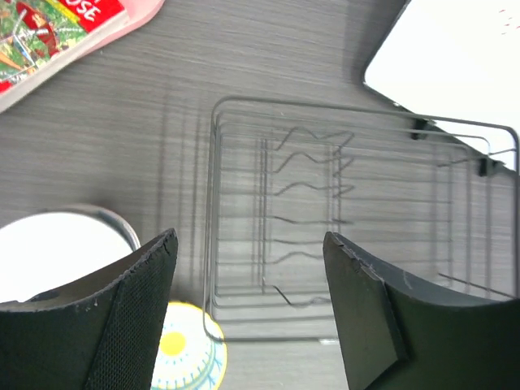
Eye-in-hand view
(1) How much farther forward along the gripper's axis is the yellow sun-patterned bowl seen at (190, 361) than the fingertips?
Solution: Approx. 1.2 centimeters.
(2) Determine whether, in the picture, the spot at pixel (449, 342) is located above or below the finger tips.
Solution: Below.
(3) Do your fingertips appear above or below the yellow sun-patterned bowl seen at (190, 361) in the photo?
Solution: Above.
